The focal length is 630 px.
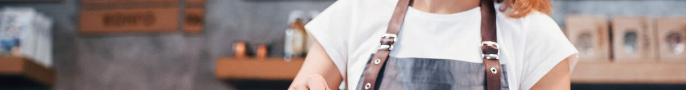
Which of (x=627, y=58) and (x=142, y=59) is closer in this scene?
(x=627, y=58)

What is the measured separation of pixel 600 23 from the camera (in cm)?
225

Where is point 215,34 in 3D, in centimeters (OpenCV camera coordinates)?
(-53, -4, 262)

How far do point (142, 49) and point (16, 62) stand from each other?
52cm

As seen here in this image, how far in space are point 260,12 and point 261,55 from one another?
349 millimetres

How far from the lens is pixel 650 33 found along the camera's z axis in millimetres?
2222

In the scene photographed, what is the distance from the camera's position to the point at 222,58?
7.54ft

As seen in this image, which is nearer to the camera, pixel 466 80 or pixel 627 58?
pixel 466 80

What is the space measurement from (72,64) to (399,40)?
2.20 m

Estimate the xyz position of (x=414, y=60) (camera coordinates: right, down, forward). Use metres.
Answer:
(0.11, 0.02, 0.94)

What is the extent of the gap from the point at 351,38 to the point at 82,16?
2.17 m

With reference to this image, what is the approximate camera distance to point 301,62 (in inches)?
87.4

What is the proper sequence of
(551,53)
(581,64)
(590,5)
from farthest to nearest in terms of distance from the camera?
(590,5) → (581,64) → (551,53)

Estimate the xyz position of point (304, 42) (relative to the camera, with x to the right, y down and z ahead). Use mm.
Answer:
(-144, -9, 2352)

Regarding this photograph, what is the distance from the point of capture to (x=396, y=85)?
0.92 m

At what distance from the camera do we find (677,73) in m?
2.10

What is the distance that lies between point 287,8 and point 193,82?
50cm

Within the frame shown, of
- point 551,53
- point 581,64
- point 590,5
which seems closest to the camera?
point 551,53

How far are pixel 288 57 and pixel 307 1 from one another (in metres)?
0.39

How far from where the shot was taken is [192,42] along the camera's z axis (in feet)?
8.87

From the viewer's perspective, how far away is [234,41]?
2604 millimetres

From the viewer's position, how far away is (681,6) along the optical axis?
2.46m

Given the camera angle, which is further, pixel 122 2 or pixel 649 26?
pixel 122 2
